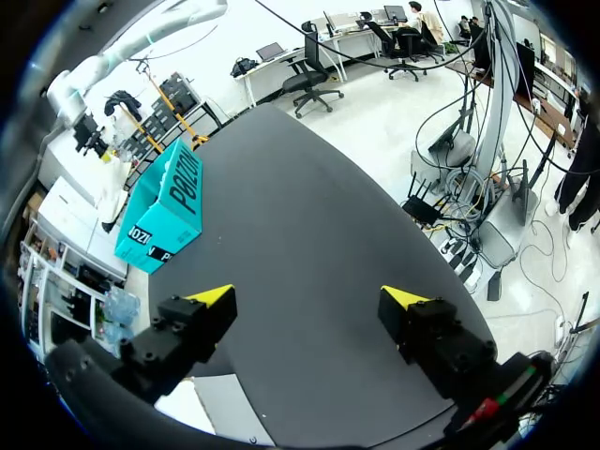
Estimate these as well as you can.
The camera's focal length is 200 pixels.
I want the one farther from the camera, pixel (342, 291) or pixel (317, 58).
Pixel (317, 58)
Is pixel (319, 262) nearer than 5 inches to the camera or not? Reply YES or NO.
NO
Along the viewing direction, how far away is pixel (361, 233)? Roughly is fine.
Approximately 13 inches
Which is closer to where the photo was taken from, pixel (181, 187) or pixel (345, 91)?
Pixel (181, 187)
